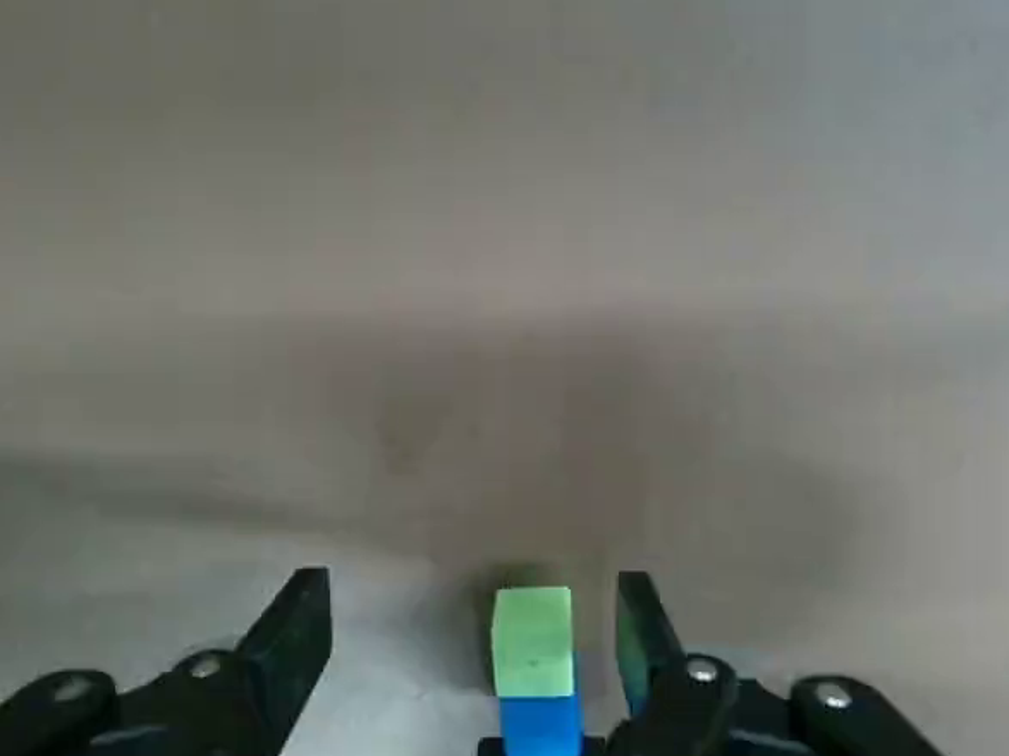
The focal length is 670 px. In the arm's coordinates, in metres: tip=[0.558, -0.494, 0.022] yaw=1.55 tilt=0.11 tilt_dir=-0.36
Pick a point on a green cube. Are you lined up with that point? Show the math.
Green cube: pixel (530, 640)
Spot straight below the gripper: (484, 554)
Error right in the image: about 0.012 m
Error up in the image: about -0.009 m
Image right, in the arm's axes = (cos(yaw), sin(yaw)) = (cos(1.55), sin(1.55)) = (0.021, 1.000)
Image up, in the arm's axes = (-sin(yaw), cos(yaw)) = (-1.000, 0.021)
Move = error right * image right + error up * image up = 0.012 * (0.021, 1.000) + (-0.009) * (-1.000, 0.021) = (0.009, 0.012) m
Goal = tip + move = (0.558, -0.494) + (0.009, 0.012) = (0.567, -0.482) m
Length of the move = sqrt(0.009^2 + 0.012^2) = 0.015 m
Lined up (within 0.02 m)? 0.015 < 0.02, so yes
